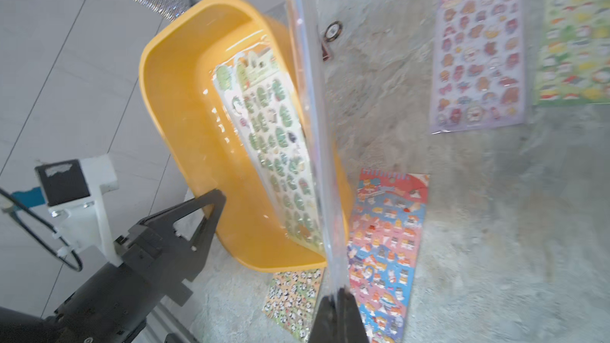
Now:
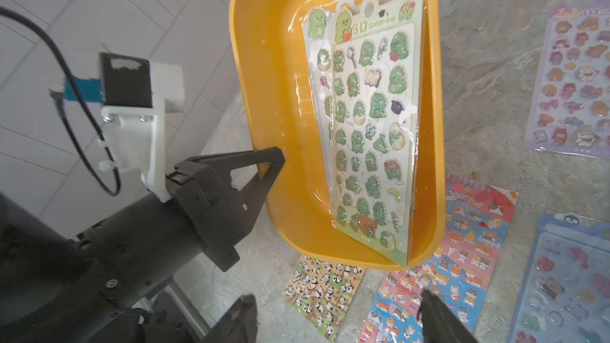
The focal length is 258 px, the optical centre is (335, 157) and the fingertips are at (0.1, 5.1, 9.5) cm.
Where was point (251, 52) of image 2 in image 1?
[171, 119]
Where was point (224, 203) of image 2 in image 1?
[168, 253]
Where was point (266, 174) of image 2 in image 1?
[211, 214]
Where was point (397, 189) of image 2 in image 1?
[311, 201]
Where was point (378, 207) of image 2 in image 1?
[306, 217]
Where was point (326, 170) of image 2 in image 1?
[267, 194]
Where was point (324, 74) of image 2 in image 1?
[242, 116]
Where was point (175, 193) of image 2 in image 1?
[123, 258]
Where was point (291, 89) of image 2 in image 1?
[218, 135]
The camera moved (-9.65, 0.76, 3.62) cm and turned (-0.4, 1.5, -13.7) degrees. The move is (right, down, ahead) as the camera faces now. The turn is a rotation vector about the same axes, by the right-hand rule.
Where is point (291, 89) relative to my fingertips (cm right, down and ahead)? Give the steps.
Match in image 1: (218, 135)
Lens distortion: small
With the camera's turn undone = (218, 135) rotated by (0.4, -1.5, 13.7) degrees = (219, 105)
Parallax in x = 219 - 291 = -72 px
Pixels from centre = 219 - 335 = -116 px
Depth = (focal length × move right - pixels from centre × move ahead) / parallax = (258 × (-9.65) - (-116) × 3.62) / (-72) = (-2489.7 - (-419.92)) / (-72) = -2069.78 / (-72) = 28.7 cm
Right of the camera ≈ -5.0 cm
Down from the camera ≈ -7.1 cm
From the fingertips = (right, down, depth) - fingertips = (-5.0, -7.1, 28.7) - (0.1, 5.1, 9.5) = (-5.1, -12.2, 19.2) cm
Would the fingertips close on that exact spot? no
